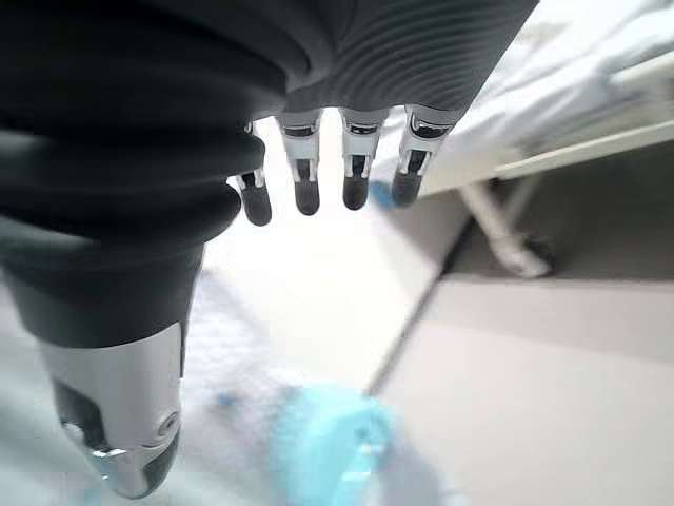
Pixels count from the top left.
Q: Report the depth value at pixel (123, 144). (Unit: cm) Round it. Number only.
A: 4
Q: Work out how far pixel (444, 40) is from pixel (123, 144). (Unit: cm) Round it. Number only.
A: 6
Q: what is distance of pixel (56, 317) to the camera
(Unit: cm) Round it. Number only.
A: 5
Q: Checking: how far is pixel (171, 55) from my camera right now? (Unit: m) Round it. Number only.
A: 0.04
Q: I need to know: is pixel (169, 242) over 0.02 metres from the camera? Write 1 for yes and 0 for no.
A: 1
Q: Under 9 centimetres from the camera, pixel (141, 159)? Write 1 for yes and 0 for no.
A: 1
